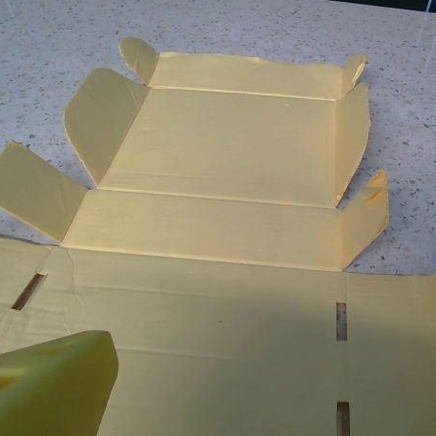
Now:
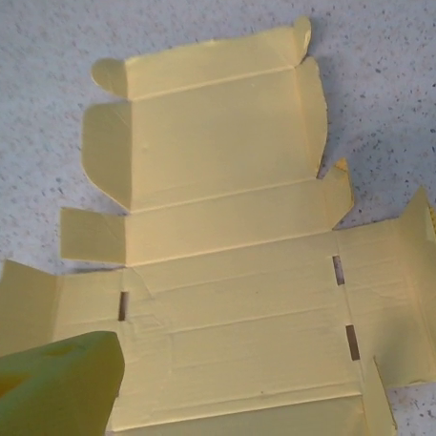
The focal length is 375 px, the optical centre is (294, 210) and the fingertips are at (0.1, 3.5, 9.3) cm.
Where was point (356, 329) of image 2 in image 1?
[352, 409]
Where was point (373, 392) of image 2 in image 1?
out of view
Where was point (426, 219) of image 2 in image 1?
out of view
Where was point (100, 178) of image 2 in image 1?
[78, 136]
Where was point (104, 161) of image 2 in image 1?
[92, 122]
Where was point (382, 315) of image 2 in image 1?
[393, 399]
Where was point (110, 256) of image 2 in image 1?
[45, 223]
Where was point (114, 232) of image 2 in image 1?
[65, 199]
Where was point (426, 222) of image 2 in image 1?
out of view
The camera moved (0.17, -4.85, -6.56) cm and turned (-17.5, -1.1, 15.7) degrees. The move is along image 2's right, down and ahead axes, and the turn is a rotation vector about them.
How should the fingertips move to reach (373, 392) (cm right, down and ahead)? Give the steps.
In image 1: out of view, so can't triangulate
Depth ≈ 19.9 cm
Right of the camera = (x - centre x) * depth / focal length = (373 - 294) * 19.9 / 375 = 4.2 cm
Down from the camera = (y - centre y) * depth / focal length = (392 - 210) * 19.9 / 375 = 9.7 cm
From the fingertips = (right, down, depth) - fingertips = (4.2, 9.7, 19.9) - (0.1, 3.5, 9.3) = (4.1, 6.2, 10.6) cm
Would the fingertips close on that exact spot? no
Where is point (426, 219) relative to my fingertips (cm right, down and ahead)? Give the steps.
In image 1: out of view, so can't triangulate
Depth ≈ 19.9 cm
Right of the camera = (x - centre x) * depth / focal length = (426 - 294) * 19.9 / 375 = 7.0 cm
Down from the camera = (y - centre y) * depth / focal length = (219 - 210) * 19.9 / 375 = 0.5 cm
From the fingertips = (right, down, depth) - fingertips = (7.0, 0.5, 19.9) - (0.1, 3.5, 9.3) = (6.9, -3.0, 10.6) cm
Would the fingertips close on that exact spot? no
